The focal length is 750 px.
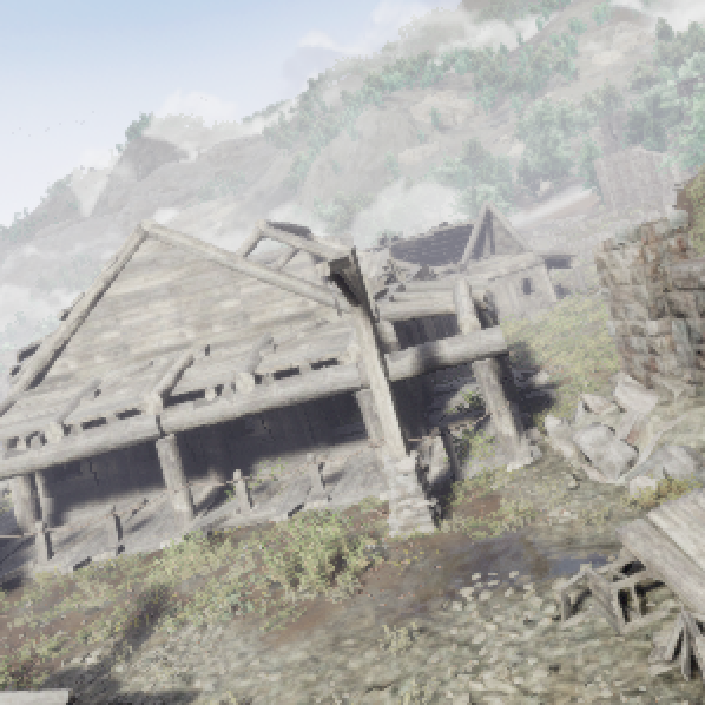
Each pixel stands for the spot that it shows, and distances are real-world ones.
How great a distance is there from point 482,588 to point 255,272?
9467 mm

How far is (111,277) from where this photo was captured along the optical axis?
706 inches

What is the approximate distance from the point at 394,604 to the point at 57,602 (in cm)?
725

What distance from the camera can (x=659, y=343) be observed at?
13.2 metres

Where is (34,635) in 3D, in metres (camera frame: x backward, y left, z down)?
(-13.48, 5.18, 4.59)

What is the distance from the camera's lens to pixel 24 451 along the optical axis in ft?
54.2

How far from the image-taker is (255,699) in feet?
30.9

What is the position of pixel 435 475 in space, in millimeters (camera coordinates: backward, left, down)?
(-14908, -1663, 2335)

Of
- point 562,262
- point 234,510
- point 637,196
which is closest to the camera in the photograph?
point 234,510

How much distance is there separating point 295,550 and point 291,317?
6.35 meters

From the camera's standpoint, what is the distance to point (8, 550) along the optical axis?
58.0 ft

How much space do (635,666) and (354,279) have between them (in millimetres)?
6893

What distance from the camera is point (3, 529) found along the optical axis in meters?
19.8

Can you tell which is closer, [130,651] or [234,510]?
[130,651]

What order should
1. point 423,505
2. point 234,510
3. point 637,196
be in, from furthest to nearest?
point 637,196 > point 234,510 > point 423,505

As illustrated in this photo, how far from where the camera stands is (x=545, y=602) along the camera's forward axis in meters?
9.45

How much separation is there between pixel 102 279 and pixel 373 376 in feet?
27.6

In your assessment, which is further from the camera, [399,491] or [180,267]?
[180,267]

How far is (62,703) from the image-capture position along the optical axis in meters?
8.32

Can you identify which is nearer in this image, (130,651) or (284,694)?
(284,694)

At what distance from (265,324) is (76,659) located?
312 inches

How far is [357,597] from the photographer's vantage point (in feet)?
36.7

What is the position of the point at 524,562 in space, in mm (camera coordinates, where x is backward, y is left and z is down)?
(-10632, -2429, 2873)
